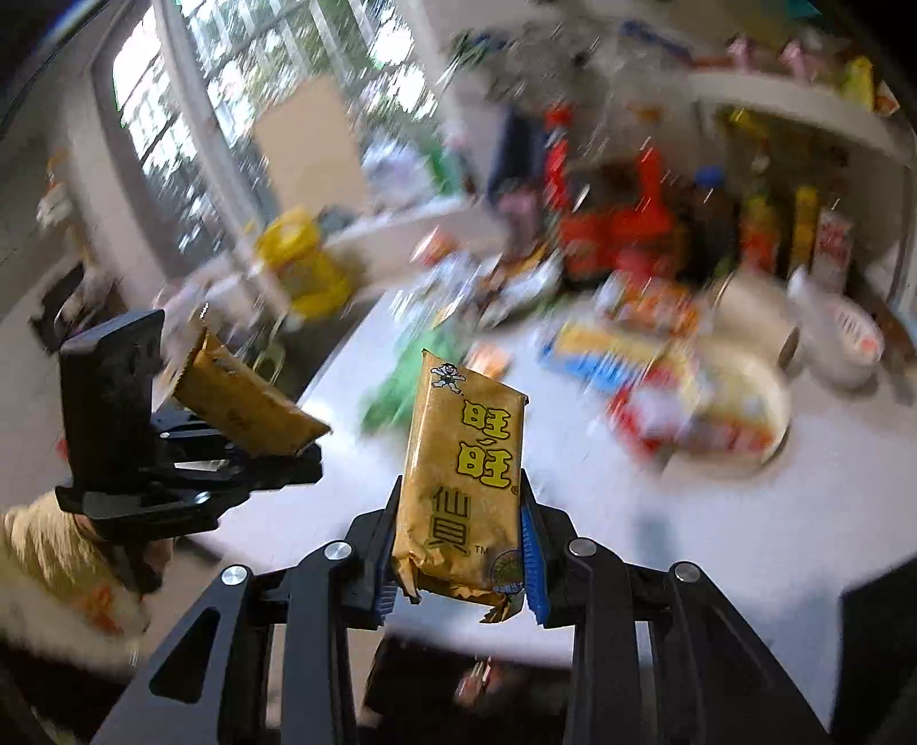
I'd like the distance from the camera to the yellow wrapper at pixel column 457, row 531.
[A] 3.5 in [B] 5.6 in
[A] 3.5 in

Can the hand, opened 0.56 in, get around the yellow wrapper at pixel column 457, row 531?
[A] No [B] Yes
[A] No

